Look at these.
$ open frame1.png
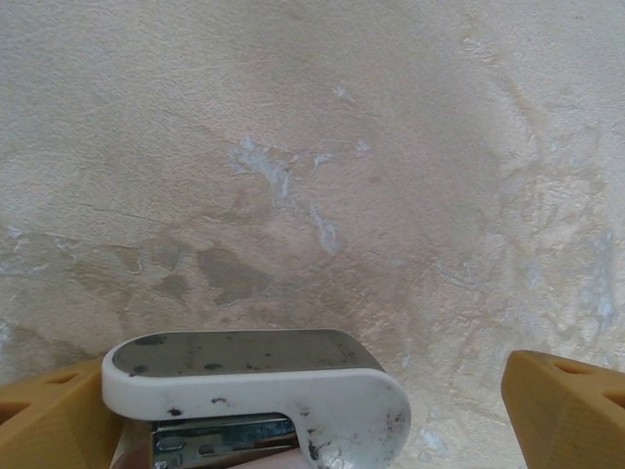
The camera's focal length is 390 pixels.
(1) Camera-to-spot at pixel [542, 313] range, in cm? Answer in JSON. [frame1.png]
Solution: {"result_cm": 12.5}
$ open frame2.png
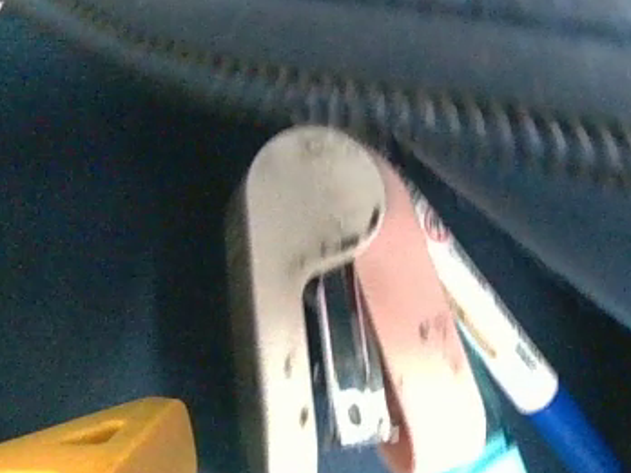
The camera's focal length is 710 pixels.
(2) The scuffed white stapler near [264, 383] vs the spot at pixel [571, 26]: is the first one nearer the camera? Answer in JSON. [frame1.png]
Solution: {"result": true}
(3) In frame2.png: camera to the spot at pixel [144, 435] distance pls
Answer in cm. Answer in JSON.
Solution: {"result_cm": 8.5}
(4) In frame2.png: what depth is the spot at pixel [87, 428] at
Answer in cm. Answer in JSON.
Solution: {"result_cm": 8.8}
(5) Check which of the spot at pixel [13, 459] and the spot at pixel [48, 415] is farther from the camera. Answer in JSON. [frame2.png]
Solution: {"result": "spot at pixel [48, 415]"}
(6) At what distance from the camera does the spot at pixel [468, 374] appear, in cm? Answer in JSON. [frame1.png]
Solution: {"result_cm": 12.0}
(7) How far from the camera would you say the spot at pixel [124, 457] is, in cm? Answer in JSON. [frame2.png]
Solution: {"result_cm": 8.1}
